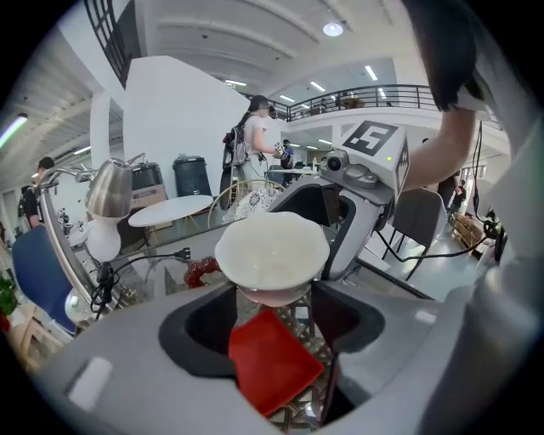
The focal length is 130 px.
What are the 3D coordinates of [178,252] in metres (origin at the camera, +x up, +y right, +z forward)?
(-0.083, -0.228, 0.263)

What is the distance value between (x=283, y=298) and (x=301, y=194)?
0.133 m

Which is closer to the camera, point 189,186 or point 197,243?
point 197,243

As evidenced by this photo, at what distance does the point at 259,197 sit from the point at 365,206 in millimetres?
807

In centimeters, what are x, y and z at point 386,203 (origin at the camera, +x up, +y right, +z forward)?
(1.4, 10.7, 9.9)

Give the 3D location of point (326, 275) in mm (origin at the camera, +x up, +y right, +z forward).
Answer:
(-47, 43, 95)

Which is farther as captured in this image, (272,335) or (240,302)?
(240,302)

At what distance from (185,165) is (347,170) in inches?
96.20

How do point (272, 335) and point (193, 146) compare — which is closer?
point (272, 335)

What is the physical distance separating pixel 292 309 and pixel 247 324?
7.7cm

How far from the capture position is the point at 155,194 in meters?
1.537

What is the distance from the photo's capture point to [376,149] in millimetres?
100

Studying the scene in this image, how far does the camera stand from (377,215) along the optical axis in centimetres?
10.2

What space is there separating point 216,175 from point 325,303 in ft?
10.510

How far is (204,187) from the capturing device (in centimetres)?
217.4

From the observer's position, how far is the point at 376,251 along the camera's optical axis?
4.063 ft

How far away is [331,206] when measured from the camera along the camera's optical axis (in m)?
0.171

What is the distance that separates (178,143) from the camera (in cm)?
204.1

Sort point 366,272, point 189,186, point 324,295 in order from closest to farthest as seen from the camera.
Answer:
point 324,295, point 366,272, point 189,186

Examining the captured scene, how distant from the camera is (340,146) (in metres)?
0.134

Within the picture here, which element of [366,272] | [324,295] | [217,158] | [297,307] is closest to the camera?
[324,295]

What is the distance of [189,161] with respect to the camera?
1835mm

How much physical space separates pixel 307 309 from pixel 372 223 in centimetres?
16.7
